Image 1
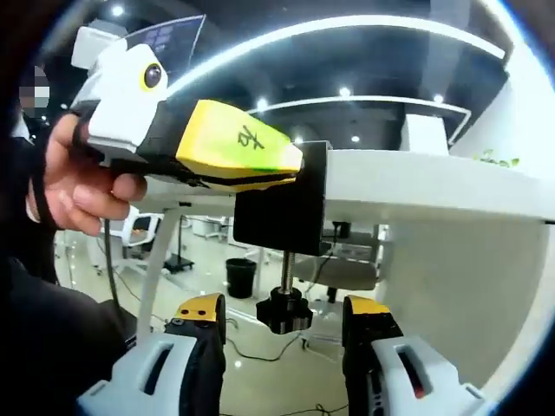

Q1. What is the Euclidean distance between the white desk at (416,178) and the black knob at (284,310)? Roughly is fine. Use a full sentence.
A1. Going straight from the white desk at (416,178) to the black knob at (284,310) covers 10 centimeters.

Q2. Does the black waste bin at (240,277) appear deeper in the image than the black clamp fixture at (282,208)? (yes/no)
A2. Yes.

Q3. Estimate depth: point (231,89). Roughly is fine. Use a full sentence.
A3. Point (231,89) sits 286 centimeters from the camera.

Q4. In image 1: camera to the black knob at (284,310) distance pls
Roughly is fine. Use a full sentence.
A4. Seen from the camera, the black knob at (284,310) lies at a depth of 10 centimeters.

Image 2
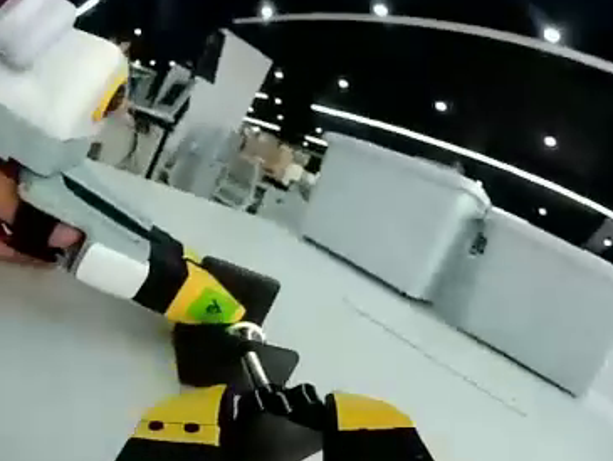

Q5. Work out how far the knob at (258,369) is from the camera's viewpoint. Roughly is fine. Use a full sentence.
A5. The z-distance from the camera to the knob at (258,369) is 14 centimeters.

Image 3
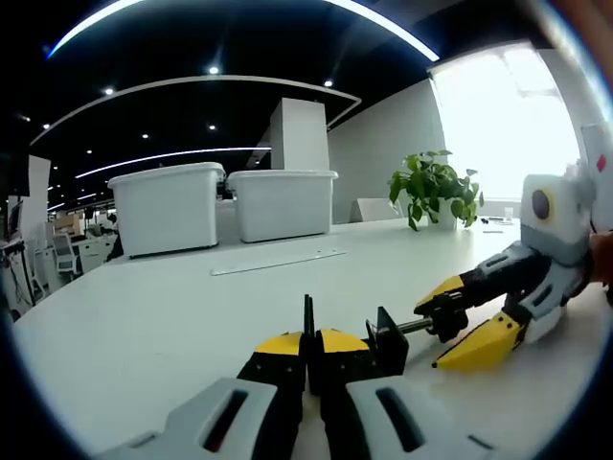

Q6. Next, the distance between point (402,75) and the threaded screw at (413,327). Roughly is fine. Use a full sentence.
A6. Going straight from point (402,75) to the threaded screw at (413,327) covers 334 centimeters.

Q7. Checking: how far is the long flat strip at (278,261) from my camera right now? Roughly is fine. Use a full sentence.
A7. The estimated depth of the long flat strip at (278,261) from the camera is 42 centimeters.

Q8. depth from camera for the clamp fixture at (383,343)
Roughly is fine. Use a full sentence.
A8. The distance from the camera to the clamp fixture at (383,343) is 10 centimeters.

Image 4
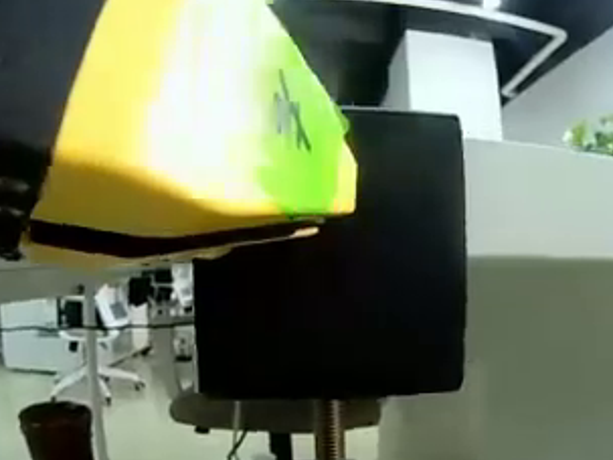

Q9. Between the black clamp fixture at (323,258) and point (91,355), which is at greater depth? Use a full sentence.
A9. Out of the black clamp fixture at (323,258) and point (91,355), the one further from the camera is point (91,355).

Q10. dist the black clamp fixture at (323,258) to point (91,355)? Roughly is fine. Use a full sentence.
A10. Taking depth into account, the black clamp fixture at (323,258) and point (91,355) are 120 centimeters apart.

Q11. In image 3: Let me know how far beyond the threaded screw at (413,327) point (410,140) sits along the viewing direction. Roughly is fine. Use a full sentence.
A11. The range offset of point (410,140) beyond the threaded screw at (413,327) is 229 centimeters.

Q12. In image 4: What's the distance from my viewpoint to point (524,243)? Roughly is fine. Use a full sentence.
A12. The distance from the camera to point (524,243) comes out to 8 centimeters.

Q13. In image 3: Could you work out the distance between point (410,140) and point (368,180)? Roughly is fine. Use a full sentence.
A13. The distance of point (410,140) from point (368,180) is about 111 centimeters.

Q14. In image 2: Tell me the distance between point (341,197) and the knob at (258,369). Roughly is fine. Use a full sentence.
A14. A string stretched from point (341,197) to the knob at (258,369) would measure 75 centimeters.

